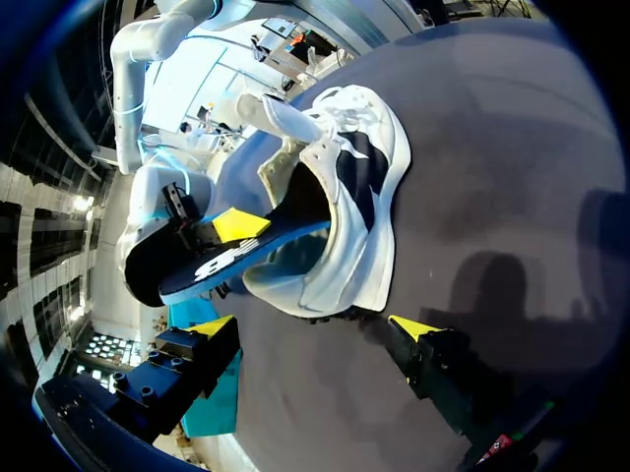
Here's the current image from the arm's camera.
1. Can you tell how far point (360, 77) is from the camera, in mm?
289
2. How far into the scene is point (210, 88), counting from the camera, in mm?
2481
3. Need to know the nearer one: point (425, 181) or point (412, 395).
point (412, 395)
4. Camera-wise, point (163, 189) or point (379, 78), which is closer?
point (163, 189)
5. What's the camera's distance to point (213, 75), in mm?
2240
6. Estimate how far point (210, 88) lies from point (412, 395) in the physical scene. Measure in mm.
4010
